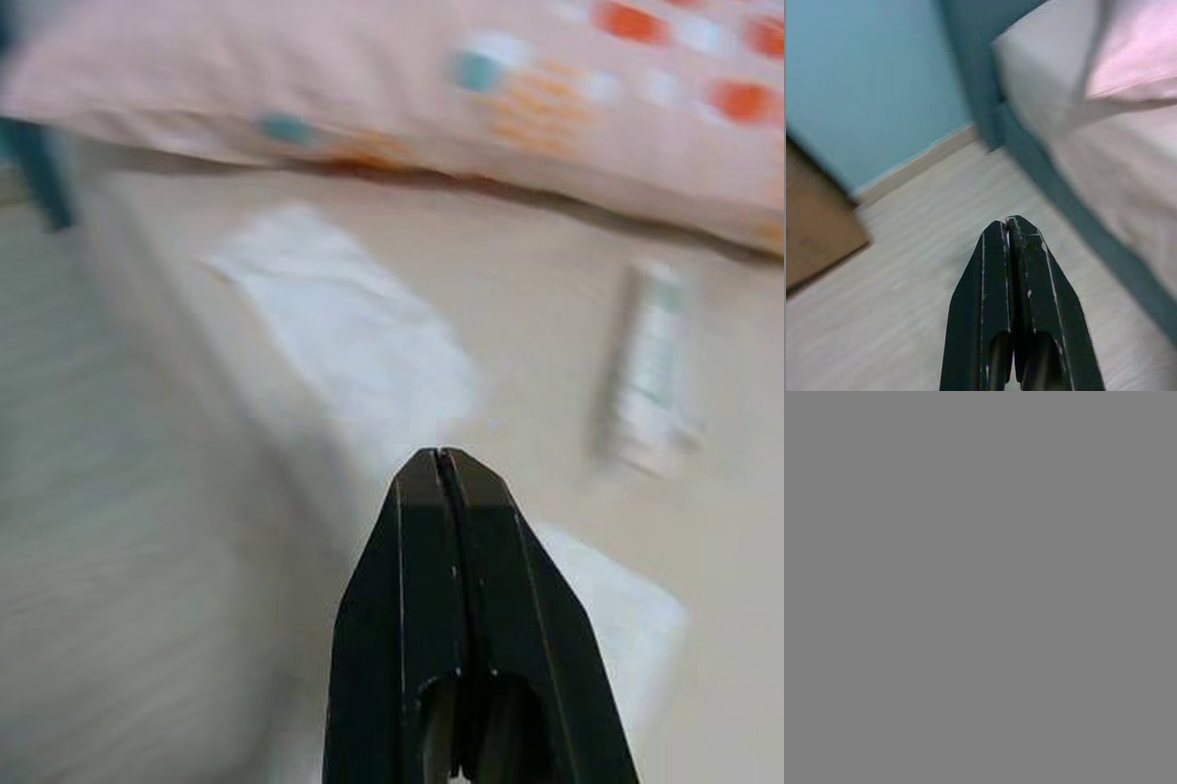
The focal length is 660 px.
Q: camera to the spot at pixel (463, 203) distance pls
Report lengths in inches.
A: 17.7 in.
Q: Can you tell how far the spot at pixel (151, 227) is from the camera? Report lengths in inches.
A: 16.2 in.
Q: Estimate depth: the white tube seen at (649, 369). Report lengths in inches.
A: 14.4 in.
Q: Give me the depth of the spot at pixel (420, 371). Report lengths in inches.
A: 14.8 in.
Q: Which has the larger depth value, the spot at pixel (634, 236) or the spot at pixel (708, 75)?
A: The spot at pixel (634, 236).
